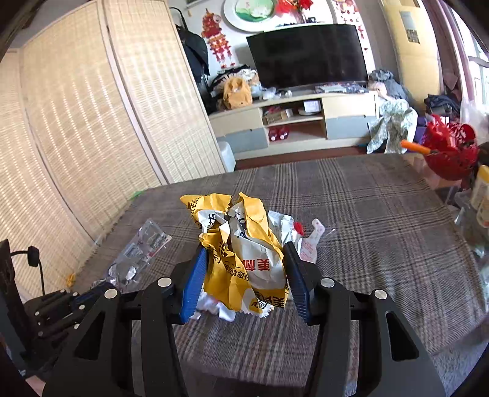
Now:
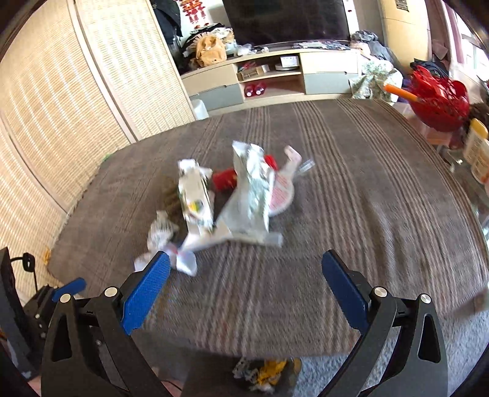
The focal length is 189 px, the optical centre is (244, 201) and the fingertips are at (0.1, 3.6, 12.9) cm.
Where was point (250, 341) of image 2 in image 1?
[274, 372]
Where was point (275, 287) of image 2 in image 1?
[297, 332]
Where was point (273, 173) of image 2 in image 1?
[300, 240]
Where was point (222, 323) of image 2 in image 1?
[253, 358]
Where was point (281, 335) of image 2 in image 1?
[299, 368]
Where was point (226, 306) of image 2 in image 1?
[257, 346]
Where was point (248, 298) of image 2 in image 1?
[275, 340]
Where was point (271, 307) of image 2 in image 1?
[293, 348]
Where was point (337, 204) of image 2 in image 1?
[352, 266]
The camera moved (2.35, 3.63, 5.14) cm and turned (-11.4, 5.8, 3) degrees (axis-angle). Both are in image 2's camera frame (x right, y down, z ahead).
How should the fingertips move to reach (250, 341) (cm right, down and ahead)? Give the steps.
Same point in image 1: (274, 372)
Lens distortion: too large to triangulate
Depth by eye ≈ 14.2 cm
Right of the camera ≈ 0.6 cm
Down from the camera ≈ 13.3 cm
From the fingertips = (right, down, depth) − fingertips = (0.6, 13.3, 14.2) − (0.1, 3.6, 12.9) = (0.5, 9.7, 1.3) cm
Between the fingers? no
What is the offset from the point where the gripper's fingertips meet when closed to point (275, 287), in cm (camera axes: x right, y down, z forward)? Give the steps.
Same point in image 1: (297, 332)
Lens distortion: too large to triangulate
Depth by eye ≈ 17.3 cm
Right of the camera ≈ 3.1 cm
Down from the camera ≈ 8.6 cm
From the fingertips = (right, down, depth) − fingertips = (3.1, 8.6, 17.3) − (0.1, 3.6, 12.9) = (3.0, 5.0, 4.4) cm
Between the fingers? no
